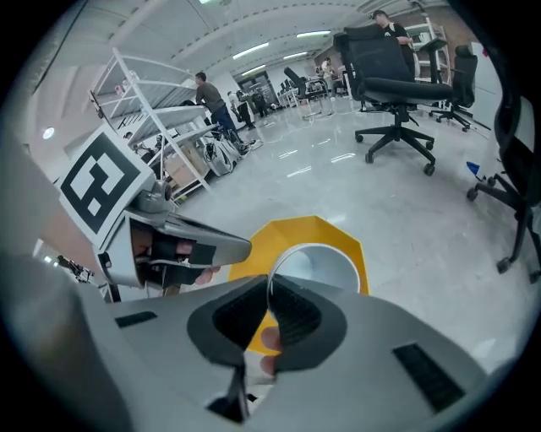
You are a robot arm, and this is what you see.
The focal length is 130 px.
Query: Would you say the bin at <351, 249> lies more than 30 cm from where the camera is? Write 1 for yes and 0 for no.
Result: 0
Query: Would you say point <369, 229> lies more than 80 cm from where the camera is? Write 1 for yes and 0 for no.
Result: 0
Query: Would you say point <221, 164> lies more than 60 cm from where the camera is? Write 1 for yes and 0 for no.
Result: 1
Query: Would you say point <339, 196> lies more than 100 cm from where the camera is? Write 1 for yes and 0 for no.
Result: 0
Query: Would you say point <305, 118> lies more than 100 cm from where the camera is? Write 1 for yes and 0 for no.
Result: 1
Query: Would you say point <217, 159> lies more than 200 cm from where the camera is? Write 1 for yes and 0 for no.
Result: 0
